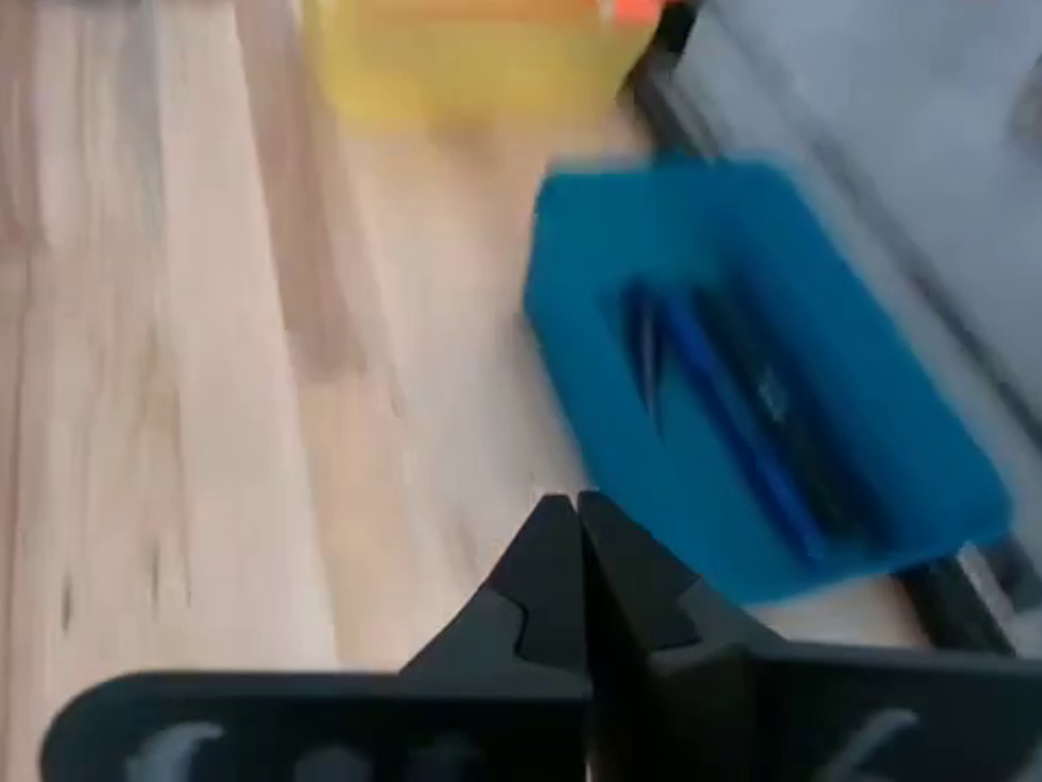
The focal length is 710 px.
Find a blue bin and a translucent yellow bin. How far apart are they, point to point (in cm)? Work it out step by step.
Blue bin: pixel (687, 220), depth ≈ 34.2 cm
Translucent yellow bin: pixel (422, 61), depth ≈ 35.5 cm
Gap in the image plane ≈ 15.5 cm
Depth gap = 35.5 − 34.2 = 1.3 cm
Total distance = √(gap in the image plane² + depth gap²) = √(15.5² + 1.3²) = 15.6 cm
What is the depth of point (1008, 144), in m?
2.153
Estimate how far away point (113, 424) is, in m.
0.260
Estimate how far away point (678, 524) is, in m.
0.223
